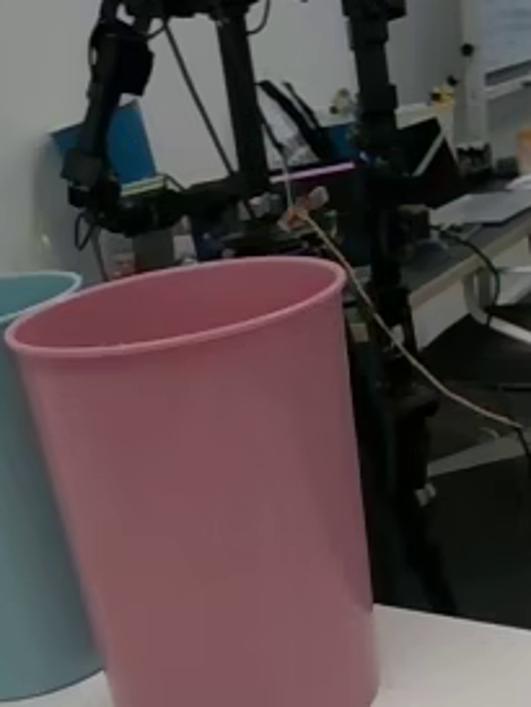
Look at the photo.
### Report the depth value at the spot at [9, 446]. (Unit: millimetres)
That's 538 mm.

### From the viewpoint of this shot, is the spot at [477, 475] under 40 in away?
no

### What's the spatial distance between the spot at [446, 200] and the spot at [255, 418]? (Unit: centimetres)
Somewhere around 237.9 cm.

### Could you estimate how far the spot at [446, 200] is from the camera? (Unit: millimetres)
2734 mm from the camera.

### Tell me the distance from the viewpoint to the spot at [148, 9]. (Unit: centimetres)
The spot at [148, 9] sits about 111.1 cm away.

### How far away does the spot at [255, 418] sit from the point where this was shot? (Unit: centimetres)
43.6 cm, roughly.

